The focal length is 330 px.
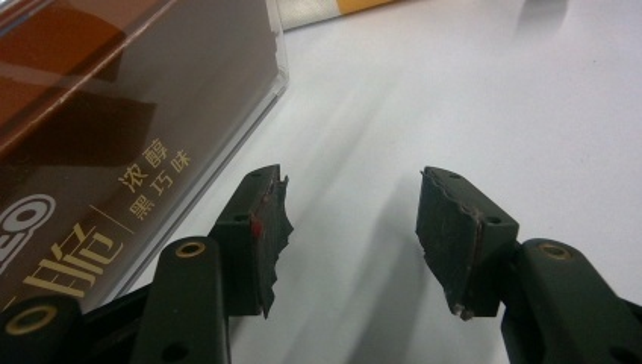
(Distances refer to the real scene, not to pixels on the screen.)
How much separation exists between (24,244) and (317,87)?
0.112 m

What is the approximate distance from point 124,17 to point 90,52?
0.011 meters

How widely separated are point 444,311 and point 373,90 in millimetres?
92

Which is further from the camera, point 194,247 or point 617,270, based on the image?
point 617,270

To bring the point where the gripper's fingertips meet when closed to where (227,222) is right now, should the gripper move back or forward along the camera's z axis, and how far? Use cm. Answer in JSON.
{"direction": "back", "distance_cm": 4.4}

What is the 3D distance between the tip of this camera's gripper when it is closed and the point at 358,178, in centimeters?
1.4

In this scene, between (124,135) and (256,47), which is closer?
(124,135)

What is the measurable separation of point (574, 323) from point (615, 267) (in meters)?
0.087

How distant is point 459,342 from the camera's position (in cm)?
9.6

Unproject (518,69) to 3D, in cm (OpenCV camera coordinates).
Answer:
(8.9, -5.0, 14.6)

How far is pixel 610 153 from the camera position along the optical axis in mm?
124

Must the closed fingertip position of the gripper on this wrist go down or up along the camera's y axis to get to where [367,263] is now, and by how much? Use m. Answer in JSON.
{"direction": "down", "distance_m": 0.020}

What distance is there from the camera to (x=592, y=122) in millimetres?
131

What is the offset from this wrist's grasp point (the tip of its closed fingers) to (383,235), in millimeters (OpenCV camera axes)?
(11, 12, 0)

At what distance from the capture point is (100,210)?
0.082 m

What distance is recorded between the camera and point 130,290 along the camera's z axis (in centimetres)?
10.0

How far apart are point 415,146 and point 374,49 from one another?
56 millimetres

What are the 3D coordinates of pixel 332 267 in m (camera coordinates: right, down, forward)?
(0.004, 0.028, 0.108)

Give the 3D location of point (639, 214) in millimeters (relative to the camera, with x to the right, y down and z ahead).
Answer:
(111, 11, 113)

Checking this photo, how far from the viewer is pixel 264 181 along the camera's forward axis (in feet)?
0.285

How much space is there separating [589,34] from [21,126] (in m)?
0.215

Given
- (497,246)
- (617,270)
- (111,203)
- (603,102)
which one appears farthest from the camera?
(603,102)

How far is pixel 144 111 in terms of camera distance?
0.083m

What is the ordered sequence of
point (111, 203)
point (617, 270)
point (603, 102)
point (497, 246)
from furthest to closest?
point (603, 102) → point (617, 270) → point (111, 203) → point (497, 246)

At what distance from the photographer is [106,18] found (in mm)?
68

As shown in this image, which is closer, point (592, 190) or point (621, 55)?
point (592, 190)

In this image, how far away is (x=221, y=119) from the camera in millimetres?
112
